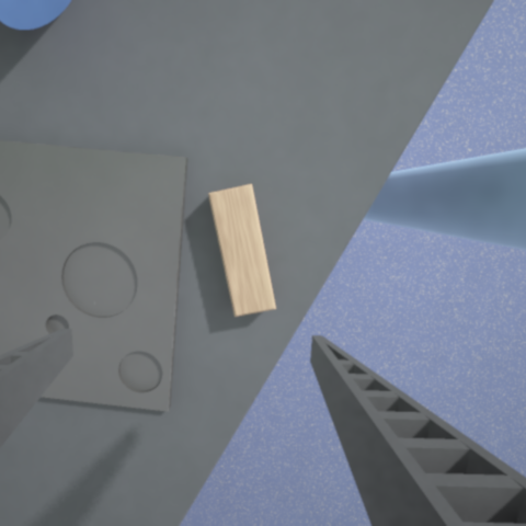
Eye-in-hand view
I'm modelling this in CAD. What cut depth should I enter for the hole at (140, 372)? 0.4 cm.
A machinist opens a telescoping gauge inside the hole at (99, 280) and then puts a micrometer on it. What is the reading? 5.3 cm.
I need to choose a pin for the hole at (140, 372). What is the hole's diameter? 3.2 cm.
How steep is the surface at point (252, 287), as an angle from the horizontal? 0 degrees.
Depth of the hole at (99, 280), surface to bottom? 0.3 cm.
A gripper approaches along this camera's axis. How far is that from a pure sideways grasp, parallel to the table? 79 degrees.
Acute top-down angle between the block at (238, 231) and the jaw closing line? 77 degrees.
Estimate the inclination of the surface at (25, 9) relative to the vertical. 0 degrees.
